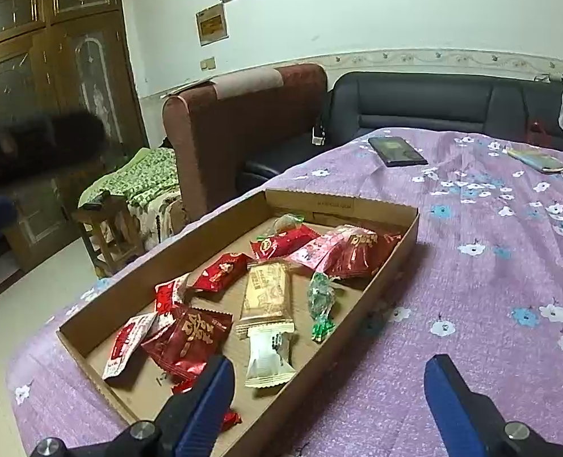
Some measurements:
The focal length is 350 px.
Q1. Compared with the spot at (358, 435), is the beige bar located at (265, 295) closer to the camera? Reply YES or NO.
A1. NO.

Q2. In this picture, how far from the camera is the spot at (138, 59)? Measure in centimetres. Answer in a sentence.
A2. The spot at (138, 59) sits about 295.5 cm away.

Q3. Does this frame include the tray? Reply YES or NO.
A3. YES.

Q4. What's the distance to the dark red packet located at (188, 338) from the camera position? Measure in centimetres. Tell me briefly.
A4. Roughly 23.5 cm.

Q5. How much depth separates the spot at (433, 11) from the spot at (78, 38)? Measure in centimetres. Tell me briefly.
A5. 104.8 cm farther.

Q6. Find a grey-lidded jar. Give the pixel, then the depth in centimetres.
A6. There isn't a grey-lidded jar in this view.

